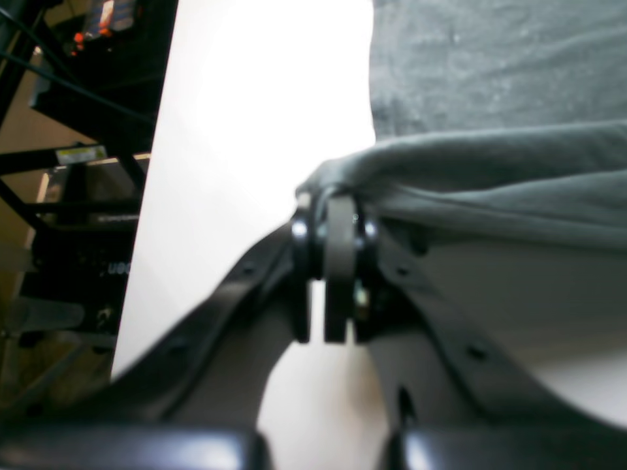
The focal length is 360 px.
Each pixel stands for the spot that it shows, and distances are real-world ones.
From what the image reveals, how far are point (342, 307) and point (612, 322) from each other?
0.19 meters

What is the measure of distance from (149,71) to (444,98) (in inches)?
29.01

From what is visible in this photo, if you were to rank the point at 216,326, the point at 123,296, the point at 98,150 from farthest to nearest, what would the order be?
the point at 123,296, the point at 98,150, the point at 216,326

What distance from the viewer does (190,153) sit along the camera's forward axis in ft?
1.23

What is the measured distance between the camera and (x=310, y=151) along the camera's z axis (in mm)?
314

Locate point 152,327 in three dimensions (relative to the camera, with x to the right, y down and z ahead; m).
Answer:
(-0.148, 0.086, 0.332)

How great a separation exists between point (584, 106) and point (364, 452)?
0.28 meters

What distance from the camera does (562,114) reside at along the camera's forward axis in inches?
9.33

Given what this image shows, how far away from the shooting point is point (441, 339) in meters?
0.06

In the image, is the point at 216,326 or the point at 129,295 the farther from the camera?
the point at 129,295

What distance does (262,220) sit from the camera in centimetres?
31.6

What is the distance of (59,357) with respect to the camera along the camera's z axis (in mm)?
1317

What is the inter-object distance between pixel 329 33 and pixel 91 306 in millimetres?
950

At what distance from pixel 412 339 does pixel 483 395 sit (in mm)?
23

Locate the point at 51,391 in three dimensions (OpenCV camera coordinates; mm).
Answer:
(-976, 586, 1339)

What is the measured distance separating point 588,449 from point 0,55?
0.56m

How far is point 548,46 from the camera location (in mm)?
252

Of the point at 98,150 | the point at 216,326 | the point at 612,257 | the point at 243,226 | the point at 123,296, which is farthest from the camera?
the point at 123,296

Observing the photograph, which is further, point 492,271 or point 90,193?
point 90,193

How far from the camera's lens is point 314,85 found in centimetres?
33.2

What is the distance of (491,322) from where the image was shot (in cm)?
20.9

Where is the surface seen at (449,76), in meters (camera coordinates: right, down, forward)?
(0.107, -0.125, 0.276)

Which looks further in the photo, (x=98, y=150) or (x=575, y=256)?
(x=98, y=150)
